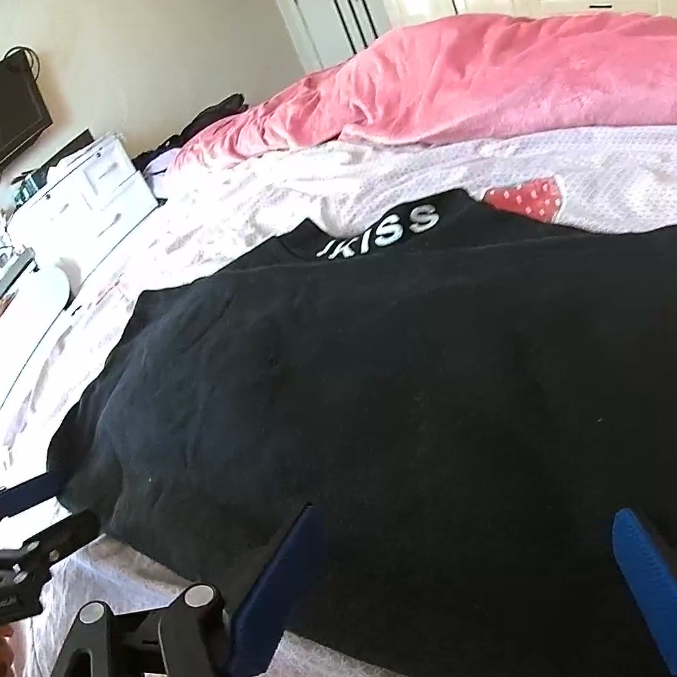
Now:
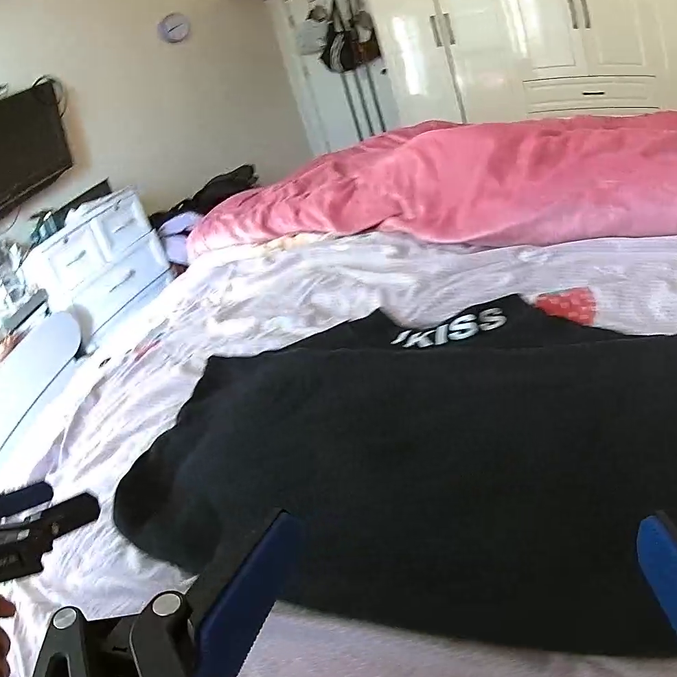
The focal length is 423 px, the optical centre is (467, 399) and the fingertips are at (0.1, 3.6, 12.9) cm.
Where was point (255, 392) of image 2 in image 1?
[170, 326]
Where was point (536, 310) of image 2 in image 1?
[483, 206]
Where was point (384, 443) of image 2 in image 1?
[269, 375]
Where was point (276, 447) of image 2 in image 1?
[172, 387]
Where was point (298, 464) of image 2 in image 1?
[186, 406]
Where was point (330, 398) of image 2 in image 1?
[234, 325]
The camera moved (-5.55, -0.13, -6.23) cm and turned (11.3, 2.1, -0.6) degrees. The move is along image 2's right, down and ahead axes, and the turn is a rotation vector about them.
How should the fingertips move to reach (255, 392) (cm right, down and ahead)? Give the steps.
Same point in image 1: (170, 326)
Lens distortion: too large to triangulate
Estimated depth: about 31.5 cm
Right of the camera: about -17.4 cm
Down from the camera: about -0.6 cm
From the fingertips = (right, down, depth) - fingertips = (-17.4, -0.6, 31.5) - (0.1, 3.6, 12.9) = (-17.5, -4.2, 18.6) cm
If I closed now, would that point be between the fingertips? no
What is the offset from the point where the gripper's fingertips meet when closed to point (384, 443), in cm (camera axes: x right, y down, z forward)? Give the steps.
Same point in image 1: (269, 375)
Lens distortion: too large to triangulate
Estimated depth: about 25.4 cm
Right of the camera = (x - centre x) * depth / focal length = (384 - 467) * 25.4 / 423 = -5.0 cm
Down from the camera = (y - centre y) * depth / focal length = (443 - 399) * 25.4 / 423 = 2.6 cm
From the fingertips = (right, down, depth) - fingertips = (-5.0, 2.6, 25.4) - (0.1, 3.6, 12.9) = (-5.1, -1.0, 12.5) cm
If I closed now, would that point be between the fingertips? no
